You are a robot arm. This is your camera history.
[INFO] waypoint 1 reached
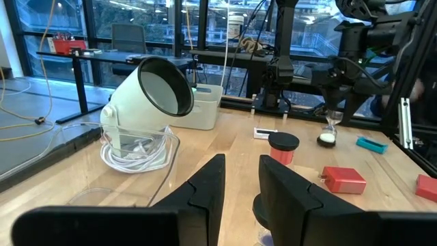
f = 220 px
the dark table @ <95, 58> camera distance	2.15 meters
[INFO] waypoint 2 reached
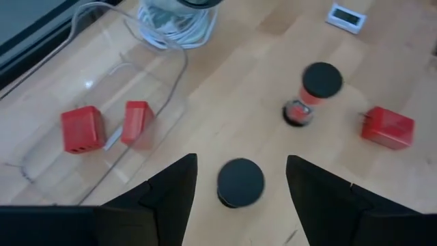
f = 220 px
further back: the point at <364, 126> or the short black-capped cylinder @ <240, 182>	the point at <364, 126>
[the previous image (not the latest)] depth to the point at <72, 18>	3.50 meters
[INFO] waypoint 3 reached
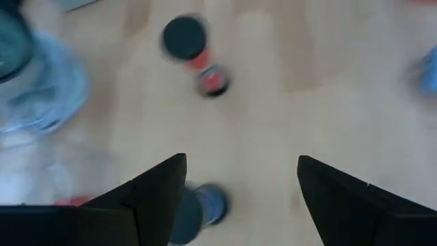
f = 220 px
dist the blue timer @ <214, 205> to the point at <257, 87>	0.15 meters
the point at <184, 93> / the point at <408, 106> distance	0.26 meters
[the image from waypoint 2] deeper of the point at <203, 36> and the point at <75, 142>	the point at <203, 36>
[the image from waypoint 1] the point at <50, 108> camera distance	3.08 meters
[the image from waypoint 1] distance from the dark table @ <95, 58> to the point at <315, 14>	2.42 meters
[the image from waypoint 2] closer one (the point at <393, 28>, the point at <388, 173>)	the point at <388, 173>
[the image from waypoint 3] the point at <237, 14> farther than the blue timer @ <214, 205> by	0.09 meters
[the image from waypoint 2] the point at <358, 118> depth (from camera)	0.35 meters
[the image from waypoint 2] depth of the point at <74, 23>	0.38 meters
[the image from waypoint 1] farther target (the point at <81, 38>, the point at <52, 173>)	the point at <81, 38>
